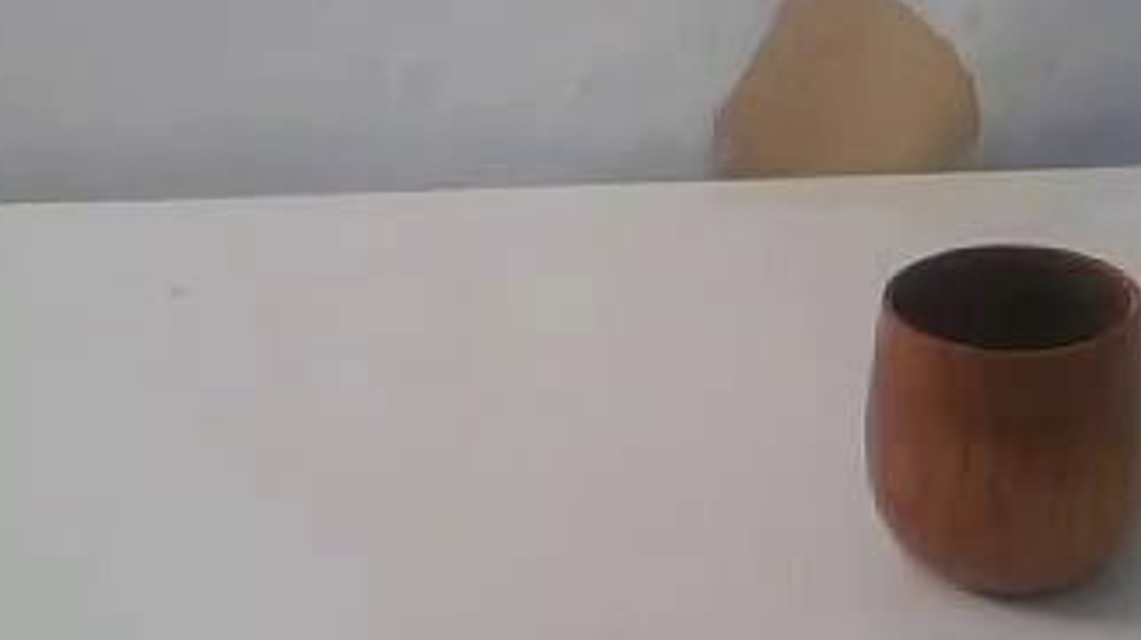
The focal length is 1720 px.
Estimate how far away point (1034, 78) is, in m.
0.70
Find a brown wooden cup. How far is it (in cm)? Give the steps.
Pixel: (1013, 417)
Opposite edges: (1011, 246), (1011, 599)
Apparent size = 599 - 246 = 353 px
Physical size ≈ 9.2 cm
Distance from the camera = focal length * physical size / apparent size = 1720 * 9.2 / 353 = 44.8 cm
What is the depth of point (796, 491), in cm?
50.0
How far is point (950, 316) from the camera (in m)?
0.46
